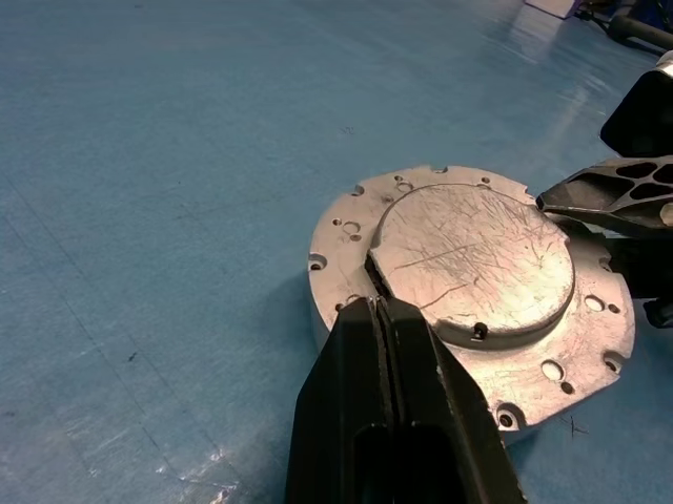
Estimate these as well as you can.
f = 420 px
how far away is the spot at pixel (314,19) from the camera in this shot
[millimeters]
391 millimetres
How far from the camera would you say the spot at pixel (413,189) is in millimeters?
138 millimetres
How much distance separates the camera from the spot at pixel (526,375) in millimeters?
101 millimetres
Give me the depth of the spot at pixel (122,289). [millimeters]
133 millimetres
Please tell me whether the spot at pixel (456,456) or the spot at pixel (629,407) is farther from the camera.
the spot at pixel (629,407)
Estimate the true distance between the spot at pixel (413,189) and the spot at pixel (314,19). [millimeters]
329 millimetres
